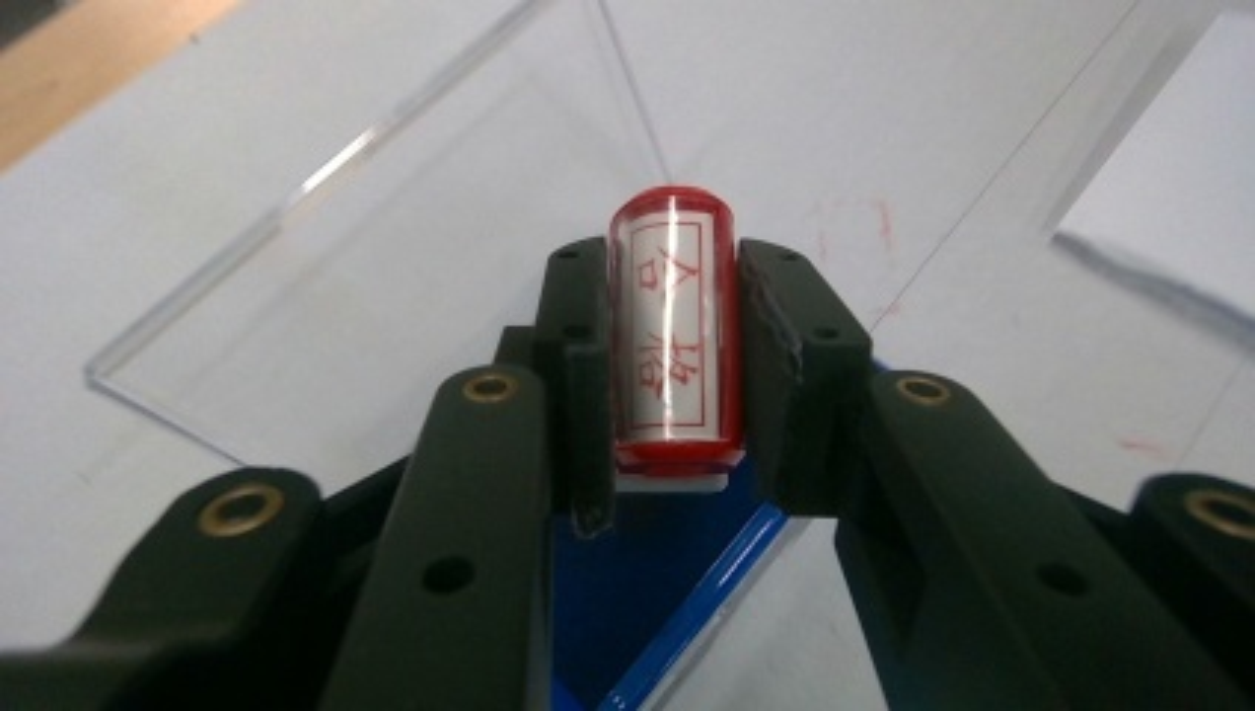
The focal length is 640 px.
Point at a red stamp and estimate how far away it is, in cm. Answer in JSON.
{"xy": [673, 333], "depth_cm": 10.4}
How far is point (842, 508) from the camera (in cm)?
8.7
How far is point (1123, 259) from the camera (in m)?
0.203
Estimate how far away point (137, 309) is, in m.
0.228
